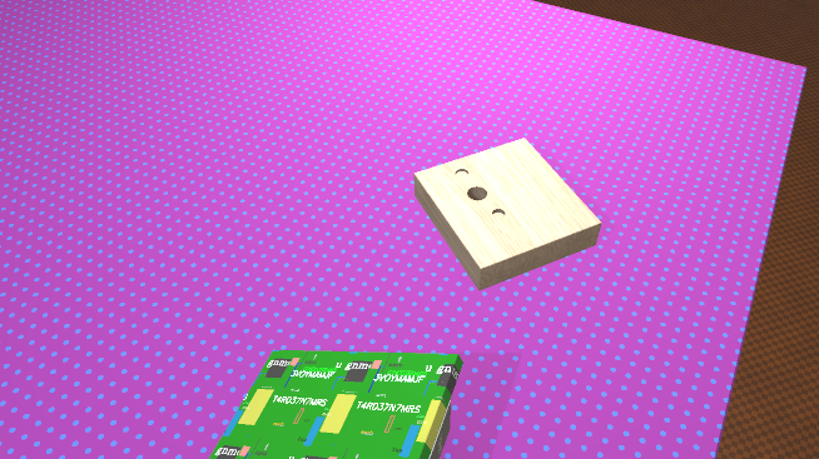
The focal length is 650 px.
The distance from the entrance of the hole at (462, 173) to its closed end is 3 millimeters.
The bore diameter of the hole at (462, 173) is 13 millimeters.
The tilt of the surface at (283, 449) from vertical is 66 deg.
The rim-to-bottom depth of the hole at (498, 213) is 5 millimeters.
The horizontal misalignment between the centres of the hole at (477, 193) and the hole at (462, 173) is 32 millimeters.
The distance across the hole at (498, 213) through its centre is 12 millimeters.
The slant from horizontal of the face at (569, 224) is 0 deg.
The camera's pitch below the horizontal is 46 deg.
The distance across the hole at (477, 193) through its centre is 19 millimeters.
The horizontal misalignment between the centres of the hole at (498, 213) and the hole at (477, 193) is 33 millimeters.
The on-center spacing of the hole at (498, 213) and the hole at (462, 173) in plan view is 65 millimeters.
